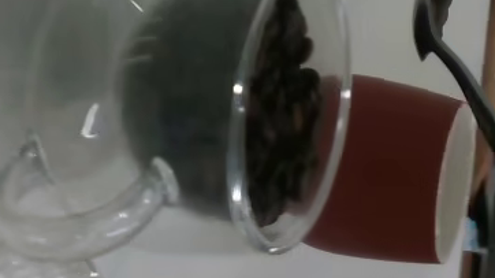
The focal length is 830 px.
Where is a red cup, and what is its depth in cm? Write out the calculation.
Position in the image: (397, 200)
Opposite edges: (376, 257), (426, 91)
Size in pixels = √((426 - 376)² + (257 - 91)²) = 173 px
Actual size ≈ 8.5 cm
Distance from the camera = focal length × actual size / size in pixels = 830 × 8.5 / 173 = 40.8 cm
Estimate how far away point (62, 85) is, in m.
0.27
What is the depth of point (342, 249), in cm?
41.5
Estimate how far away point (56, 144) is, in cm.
26.7
